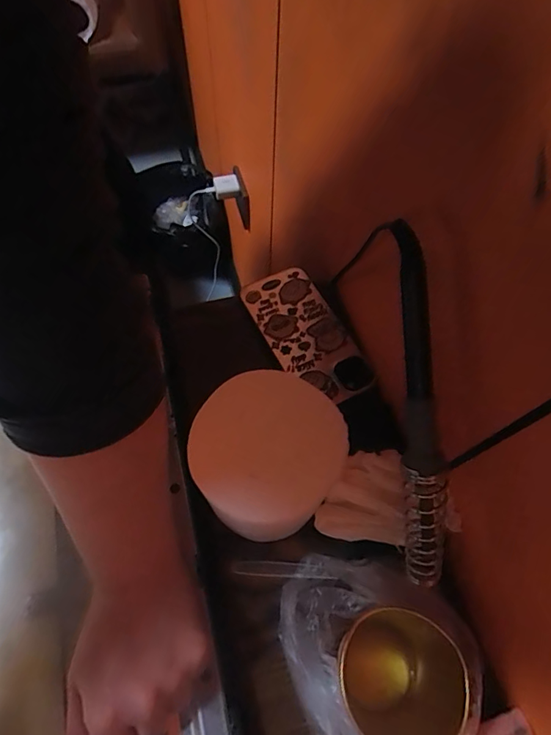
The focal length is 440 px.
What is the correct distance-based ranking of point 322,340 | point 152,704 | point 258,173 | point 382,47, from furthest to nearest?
point 258,173 → point 322,340 → point 382,47 → point 152,704

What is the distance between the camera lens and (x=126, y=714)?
0.231 meters

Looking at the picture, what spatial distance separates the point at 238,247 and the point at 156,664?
3.220 ft

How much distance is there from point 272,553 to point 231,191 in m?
0.672

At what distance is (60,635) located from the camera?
28.8 centimetres

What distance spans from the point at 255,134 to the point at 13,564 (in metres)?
0.853

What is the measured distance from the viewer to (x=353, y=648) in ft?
0.966

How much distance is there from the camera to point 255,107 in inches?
31.99

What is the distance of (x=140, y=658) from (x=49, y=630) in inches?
3.54

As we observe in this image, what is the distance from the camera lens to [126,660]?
0.240 m

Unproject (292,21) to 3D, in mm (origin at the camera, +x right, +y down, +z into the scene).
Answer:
(18, -376, 474)

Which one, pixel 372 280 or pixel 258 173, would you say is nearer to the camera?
pixel 372 280

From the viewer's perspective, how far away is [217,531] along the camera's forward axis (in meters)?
0.320

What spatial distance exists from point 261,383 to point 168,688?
17.7cm

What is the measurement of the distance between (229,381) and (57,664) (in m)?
0.213

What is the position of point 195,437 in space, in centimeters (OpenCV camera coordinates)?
(-4.9, 4.2, 26.4)

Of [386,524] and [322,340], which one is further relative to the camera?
[322,340]

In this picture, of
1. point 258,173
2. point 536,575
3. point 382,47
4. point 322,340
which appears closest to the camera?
point 536,575

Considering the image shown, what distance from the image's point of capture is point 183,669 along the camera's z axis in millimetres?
244

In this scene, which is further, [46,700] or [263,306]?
[263,306]

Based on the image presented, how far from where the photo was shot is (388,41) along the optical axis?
0.288 metres

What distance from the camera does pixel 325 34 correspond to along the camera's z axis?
413 mm

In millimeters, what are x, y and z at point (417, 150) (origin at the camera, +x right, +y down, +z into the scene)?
(120, -183, 368)
